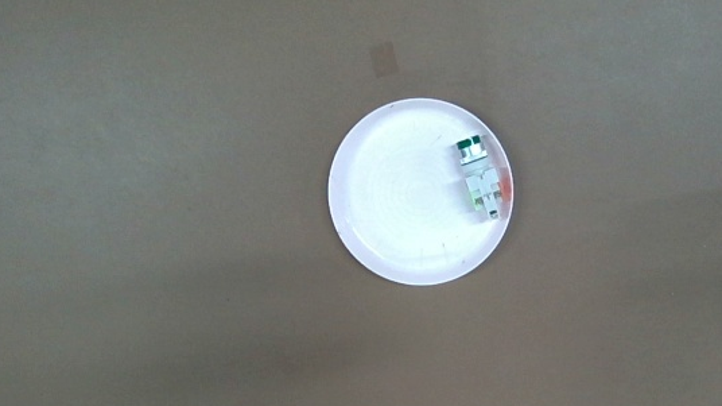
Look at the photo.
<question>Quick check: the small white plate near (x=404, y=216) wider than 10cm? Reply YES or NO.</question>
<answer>YES</answer>
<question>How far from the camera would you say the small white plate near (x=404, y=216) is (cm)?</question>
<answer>Its depth is about 54.0cm.</answer>
